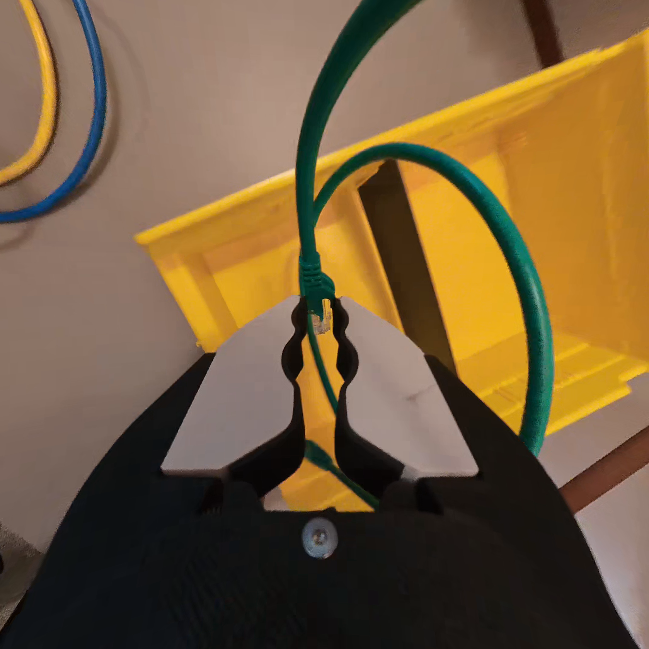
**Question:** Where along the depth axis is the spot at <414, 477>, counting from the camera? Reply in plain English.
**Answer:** The spot at <414, 477> sits 6.4 cm from the camera.

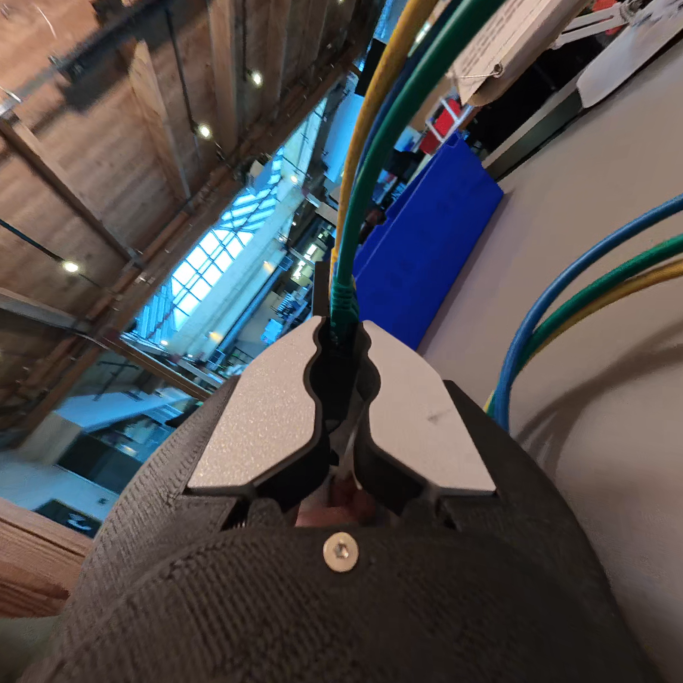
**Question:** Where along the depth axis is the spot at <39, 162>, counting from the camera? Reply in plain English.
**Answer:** The spot at <39, 162> sits 255.8 cm from the camera.

